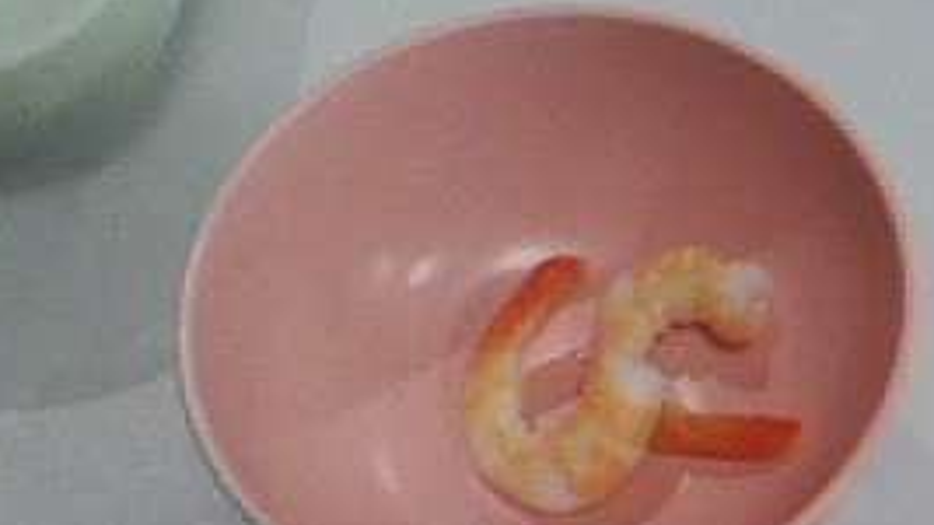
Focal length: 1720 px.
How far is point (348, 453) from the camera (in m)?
0.342
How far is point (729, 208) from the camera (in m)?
0.360
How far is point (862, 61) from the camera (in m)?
0.418
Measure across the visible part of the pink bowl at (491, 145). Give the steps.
Actual size: about 13.1 cm
Edge pixels: (183, 320), (911, 320)
Size in pixels = 911 - 183 = 728 px
